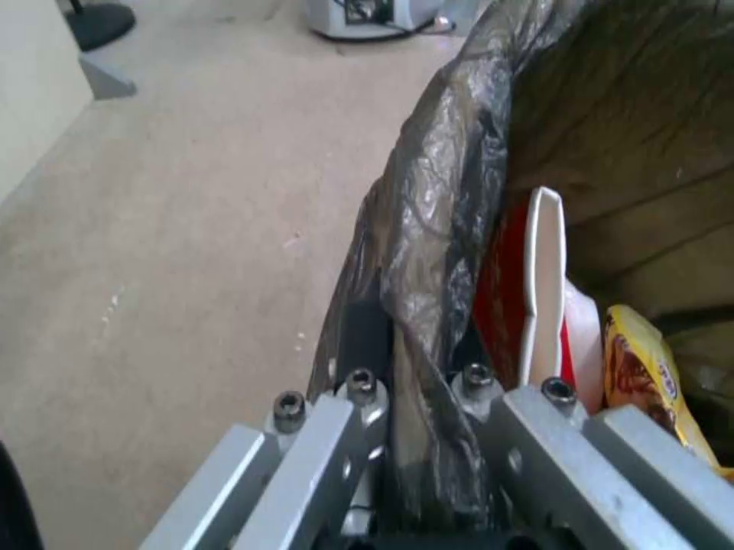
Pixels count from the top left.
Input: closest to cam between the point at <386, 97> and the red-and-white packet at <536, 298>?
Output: the red-and-white packet at <536, 298>
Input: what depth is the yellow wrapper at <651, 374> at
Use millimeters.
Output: 140 mm
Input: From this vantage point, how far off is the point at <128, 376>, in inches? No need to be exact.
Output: 25 in
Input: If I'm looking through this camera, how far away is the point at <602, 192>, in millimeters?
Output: 167 mm
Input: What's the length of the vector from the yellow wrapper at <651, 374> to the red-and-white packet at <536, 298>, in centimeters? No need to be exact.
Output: 5 cm
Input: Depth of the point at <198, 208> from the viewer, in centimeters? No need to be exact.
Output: 87 cm
